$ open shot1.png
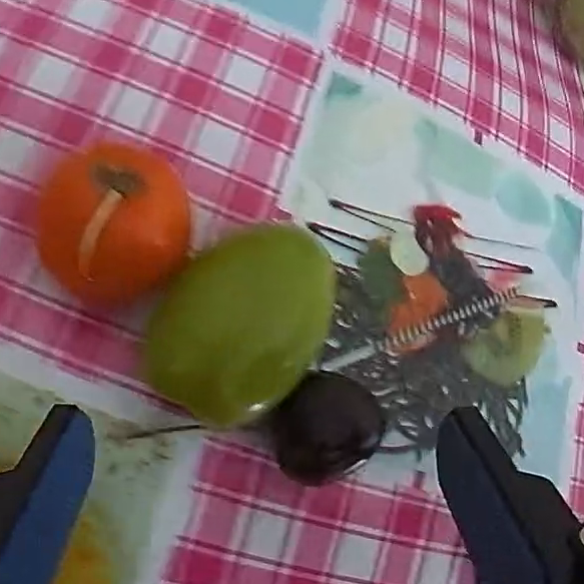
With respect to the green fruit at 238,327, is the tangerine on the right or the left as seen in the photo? Left
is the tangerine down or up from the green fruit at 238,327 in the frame Up
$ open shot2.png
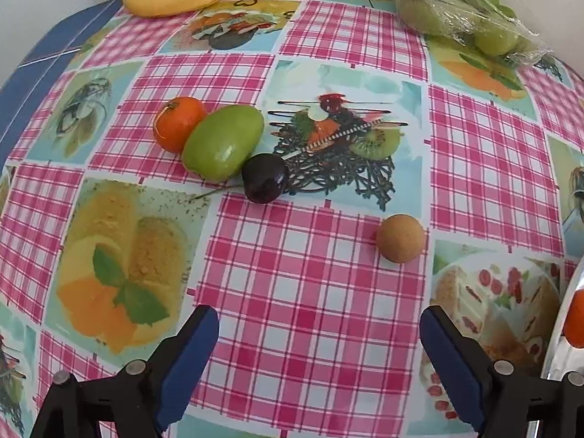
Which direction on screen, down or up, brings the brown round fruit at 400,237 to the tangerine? Up
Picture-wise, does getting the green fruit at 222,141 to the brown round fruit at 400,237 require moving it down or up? Down
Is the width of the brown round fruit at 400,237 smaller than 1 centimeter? No
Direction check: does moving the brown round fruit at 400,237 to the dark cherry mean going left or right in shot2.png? Left
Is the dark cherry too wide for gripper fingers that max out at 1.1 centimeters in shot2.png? Yes
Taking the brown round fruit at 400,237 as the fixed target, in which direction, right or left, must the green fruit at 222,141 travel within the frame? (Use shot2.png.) Right
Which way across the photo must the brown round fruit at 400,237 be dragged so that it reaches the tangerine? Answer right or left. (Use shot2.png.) Left
